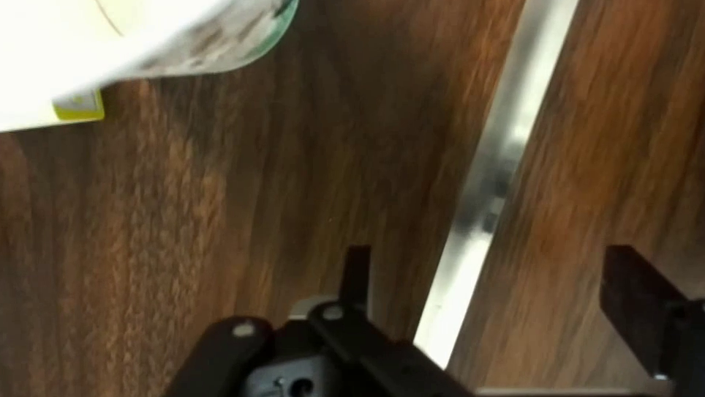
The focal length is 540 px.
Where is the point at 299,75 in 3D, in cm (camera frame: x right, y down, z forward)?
(-1.6, -3.9, 17.1)

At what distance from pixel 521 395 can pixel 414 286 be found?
8.6 cm

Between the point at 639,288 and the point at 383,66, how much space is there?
0.326 feet

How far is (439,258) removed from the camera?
0.594 feet

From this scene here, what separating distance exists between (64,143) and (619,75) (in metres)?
0.18

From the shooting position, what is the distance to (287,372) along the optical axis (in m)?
0.11

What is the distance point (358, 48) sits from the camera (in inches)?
6.72

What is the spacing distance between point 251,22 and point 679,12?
155mm

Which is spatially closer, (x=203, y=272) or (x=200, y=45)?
(x=200, y=45)

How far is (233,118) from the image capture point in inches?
6.77

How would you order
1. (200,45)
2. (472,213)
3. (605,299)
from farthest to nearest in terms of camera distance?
(472,213) → (605,299) → (200,45)

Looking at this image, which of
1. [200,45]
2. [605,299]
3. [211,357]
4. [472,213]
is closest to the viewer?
[200,45]

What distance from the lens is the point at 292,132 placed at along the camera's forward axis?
0.17m

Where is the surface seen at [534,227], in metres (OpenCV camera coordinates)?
(0.065, 0.010, 0.186)

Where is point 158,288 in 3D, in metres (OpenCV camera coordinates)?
(-0.062, 0.029, 0.179)

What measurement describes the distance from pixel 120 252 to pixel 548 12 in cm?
15.8

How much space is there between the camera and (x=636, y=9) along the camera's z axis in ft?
0.58

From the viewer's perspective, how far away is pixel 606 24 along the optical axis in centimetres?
17.6

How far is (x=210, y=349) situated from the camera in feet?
0.36

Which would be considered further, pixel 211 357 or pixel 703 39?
pixel 703 39

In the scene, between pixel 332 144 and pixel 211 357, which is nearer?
pixel 211 357

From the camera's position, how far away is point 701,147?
183 millimetres

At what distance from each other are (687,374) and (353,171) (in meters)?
0.11
